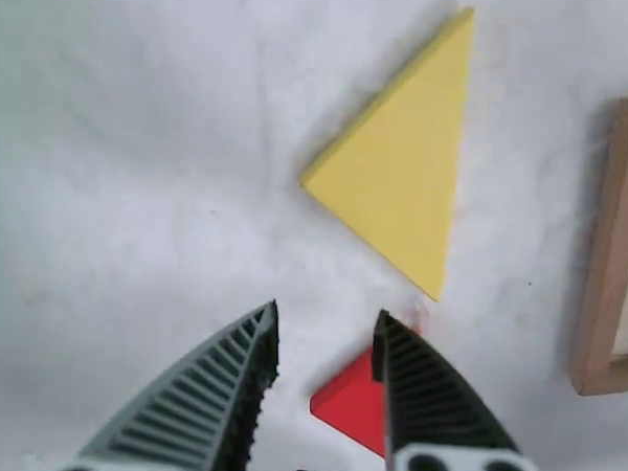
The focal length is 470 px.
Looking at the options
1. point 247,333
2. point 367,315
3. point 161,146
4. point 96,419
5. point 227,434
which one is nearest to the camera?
point 227,434

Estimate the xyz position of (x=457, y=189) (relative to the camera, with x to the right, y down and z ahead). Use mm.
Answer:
(45, -14, 150)

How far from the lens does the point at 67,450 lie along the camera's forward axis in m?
0.229

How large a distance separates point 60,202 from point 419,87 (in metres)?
0.117

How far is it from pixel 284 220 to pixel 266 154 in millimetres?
24

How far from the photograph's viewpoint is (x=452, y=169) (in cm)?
14.7

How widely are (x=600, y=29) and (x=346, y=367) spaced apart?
14.3 centimetres

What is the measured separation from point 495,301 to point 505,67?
0.277 feet

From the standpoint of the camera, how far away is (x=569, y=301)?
0.179 meters

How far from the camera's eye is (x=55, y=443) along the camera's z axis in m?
0.225

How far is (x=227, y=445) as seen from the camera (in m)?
0.089

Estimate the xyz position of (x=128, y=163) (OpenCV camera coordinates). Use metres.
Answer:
(-0.058, -0.022, 0.146)

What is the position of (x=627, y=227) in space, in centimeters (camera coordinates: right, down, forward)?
(9.9, -0.3, 15.6)

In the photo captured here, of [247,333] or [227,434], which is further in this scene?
[247,333]

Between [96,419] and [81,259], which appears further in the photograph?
[96,419]

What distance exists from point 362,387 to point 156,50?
0.467ft

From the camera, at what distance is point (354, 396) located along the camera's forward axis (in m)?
0.194

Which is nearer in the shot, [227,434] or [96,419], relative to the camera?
[227,434]

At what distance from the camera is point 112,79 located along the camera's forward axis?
13.2cm

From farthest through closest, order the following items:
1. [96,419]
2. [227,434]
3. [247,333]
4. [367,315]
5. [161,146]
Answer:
[96,419], [367,315], [161,146], [247,333], [227,434]

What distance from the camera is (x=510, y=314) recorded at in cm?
18.2

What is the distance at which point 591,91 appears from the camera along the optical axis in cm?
13.8
